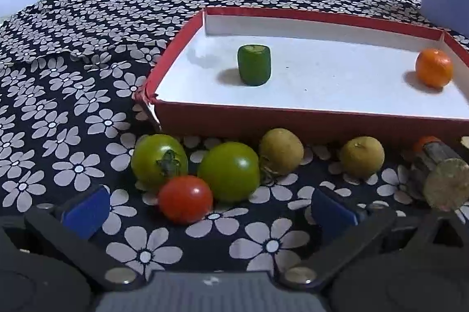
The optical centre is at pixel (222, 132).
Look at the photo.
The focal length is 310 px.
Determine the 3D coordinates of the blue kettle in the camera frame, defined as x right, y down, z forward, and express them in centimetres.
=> (44.0, -20.3, 38.6)
